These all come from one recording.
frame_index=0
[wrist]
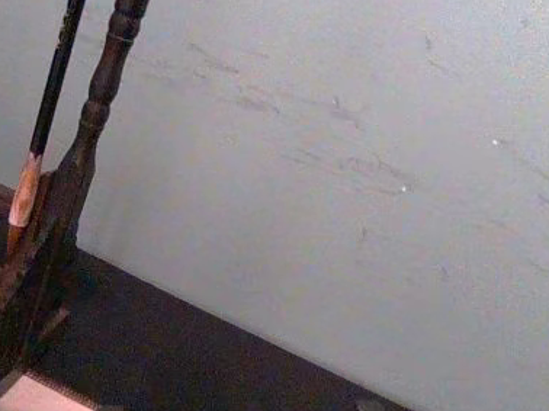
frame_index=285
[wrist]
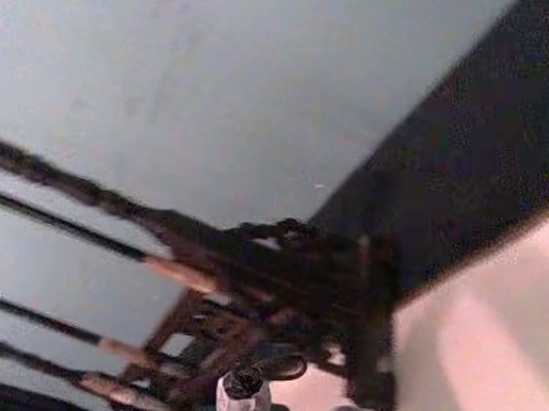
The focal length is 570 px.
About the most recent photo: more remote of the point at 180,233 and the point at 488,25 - The point at 488,25
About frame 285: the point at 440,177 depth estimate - 33.7 cm
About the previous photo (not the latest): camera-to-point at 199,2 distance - 39.7 cm
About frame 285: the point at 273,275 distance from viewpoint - 29.2 cm
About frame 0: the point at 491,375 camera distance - 43.8 cm
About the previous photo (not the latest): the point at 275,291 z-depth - 44.9 cm
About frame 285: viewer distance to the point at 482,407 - 22.8 cm
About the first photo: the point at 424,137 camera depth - 39.8 cm
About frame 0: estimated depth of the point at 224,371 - 39.6 cm
